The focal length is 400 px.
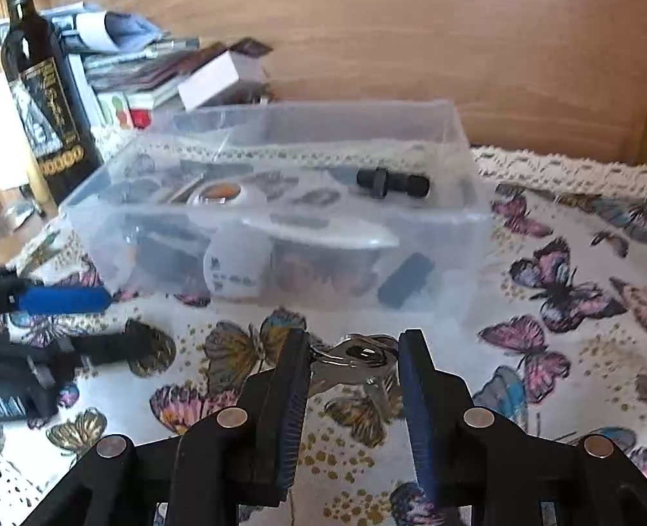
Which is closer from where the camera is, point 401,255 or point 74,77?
point 401,255

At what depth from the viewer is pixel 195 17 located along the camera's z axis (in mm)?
389

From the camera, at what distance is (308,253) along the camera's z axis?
207mm

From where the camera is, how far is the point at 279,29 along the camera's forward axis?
378 mm

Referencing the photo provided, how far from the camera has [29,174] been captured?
1.264 ft

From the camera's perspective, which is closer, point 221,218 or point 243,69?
point 221,218

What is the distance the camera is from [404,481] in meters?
0.15

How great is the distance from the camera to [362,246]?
19.6 centimetres

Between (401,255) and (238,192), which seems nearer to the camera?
(401,255)

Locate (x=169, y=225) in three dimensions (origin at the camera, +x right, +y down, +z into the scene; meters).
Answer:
(-0.084, -0.020, 0.207)

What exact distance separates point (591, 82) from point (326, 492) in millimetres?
421

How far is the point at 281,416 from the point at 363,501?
0.10 metres

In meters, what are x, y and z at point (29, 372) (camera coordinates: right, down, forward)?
(-0.111, 0.042, 0.117)

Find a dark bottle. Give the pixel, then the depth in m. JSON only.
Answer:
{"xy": [37, 76], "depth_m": 0.280}

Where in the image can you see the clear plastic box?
[445,231]

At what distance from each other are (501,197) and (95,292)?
311mm

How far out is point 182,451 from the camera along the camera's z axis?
69mm

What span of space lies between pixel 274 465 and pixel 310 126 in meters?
0.31

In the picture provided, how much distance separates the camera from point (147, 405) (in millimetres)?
194
